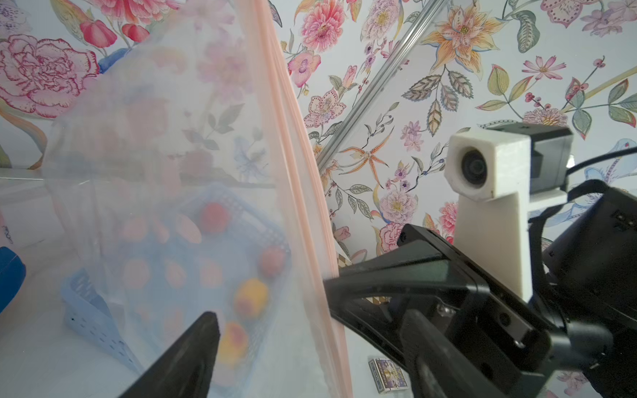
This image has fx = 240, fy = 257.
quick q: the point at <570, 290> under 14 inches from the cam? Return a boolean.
true
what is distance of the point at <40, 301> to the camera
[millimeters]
Roughly 313 millimeters from the viewpoint.
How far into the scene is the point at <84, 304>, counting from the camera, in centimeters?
Roughly 27.4 centimeters.
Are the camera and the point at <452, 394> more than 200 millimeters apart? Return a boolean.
false
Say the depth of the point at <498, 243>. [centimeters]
About 13.7 centimeters.
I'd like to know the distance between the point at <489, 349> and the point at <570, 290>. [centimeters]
The distance is about 7.5 centimeters.
